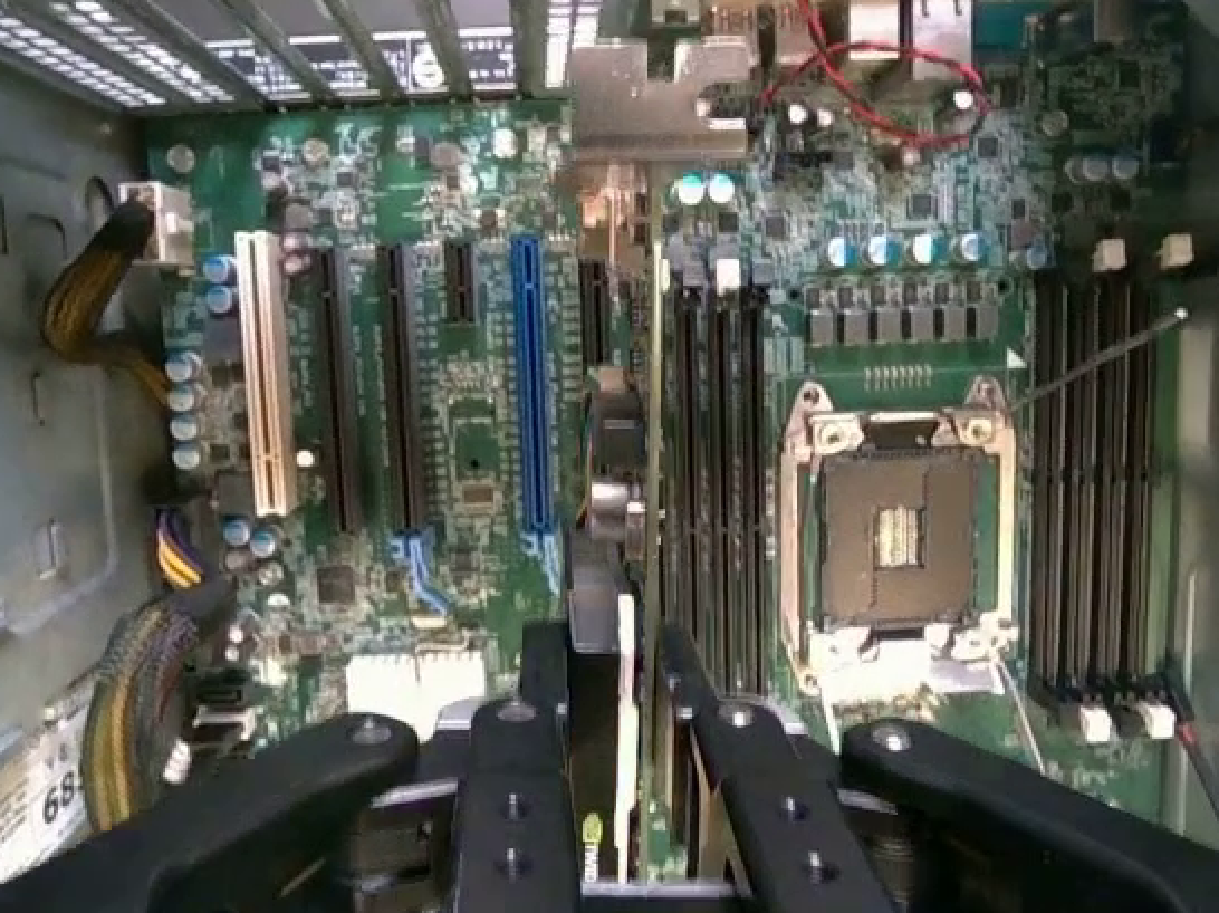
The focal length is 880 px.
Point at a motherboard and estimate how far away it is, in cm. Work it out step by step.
Pixel: (409, 329)
Edges: (172, 382), (1172, 410)
Span in the image = √((1172 - 172)² + (410 - 382)²) = 1000 px
True span ≈ 31.7 cm
Distance = focal length × true span / span in the image = 880 × 31.7 / 1000 = 27.9 cm
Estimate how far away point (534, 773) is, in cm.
9.5
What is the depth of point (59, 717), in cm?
22.4
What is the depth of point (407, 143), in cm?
27.0
